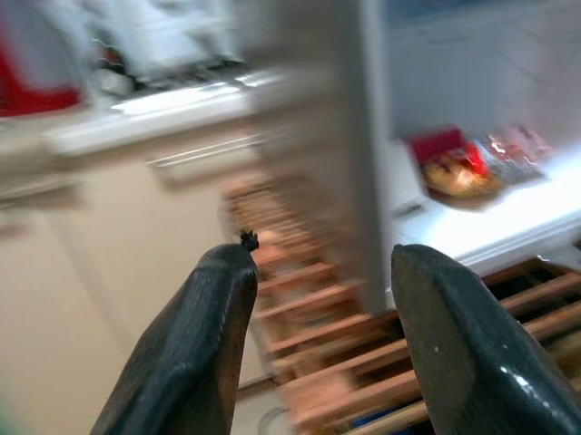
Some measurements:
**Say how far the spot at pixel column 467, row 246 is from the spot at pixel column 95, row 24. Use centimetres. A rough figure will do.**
Looks like 101 cm.

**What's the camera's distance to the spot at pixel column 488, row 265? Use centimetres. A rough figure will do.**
About 33 cm from the camera.

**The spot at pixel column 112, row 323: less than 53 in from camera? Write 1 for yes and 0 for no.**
1

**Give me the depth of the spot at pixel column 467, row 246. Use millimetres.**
Roughly 345 mm.

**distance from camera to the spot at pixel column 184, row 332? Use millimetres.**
The depth is 60 mm.

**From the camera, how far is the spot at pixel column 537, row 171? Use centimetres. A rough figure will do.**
The spot at pixel column 537, row 171 sits about 44 cm away.

